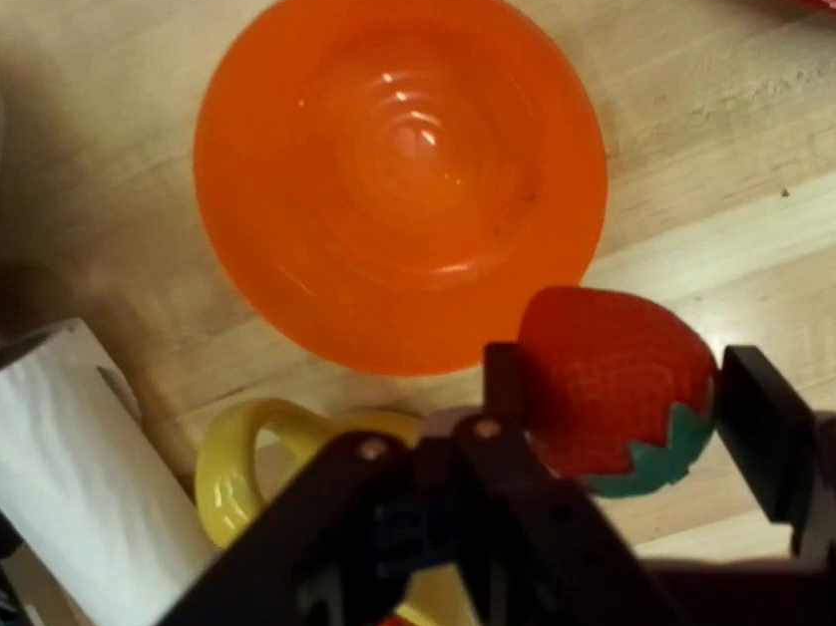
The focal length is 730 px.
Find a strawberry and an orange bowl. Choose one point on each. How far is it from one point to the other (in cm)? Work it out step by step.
Strawberry: pixel (617, 382), depth ≈ 14.8 cm
Orange bowl: pixel (283, 212), depth ≈ 25.5 cm
Offset across the image ≈ 11.0 cm
Depth offset = 25.5 − 14.8 = 10.7 cm
Distance = √(offset across the image² + depth offset²) = √(11.0² + 10.7²) = 15.3 cm
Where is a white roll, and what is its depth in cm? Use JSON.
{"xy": [70, 481], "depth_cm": 26.4}
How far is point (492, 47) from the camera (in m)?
0.236
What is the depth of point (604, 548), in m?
0.088
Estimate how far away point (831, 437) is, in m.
0.122
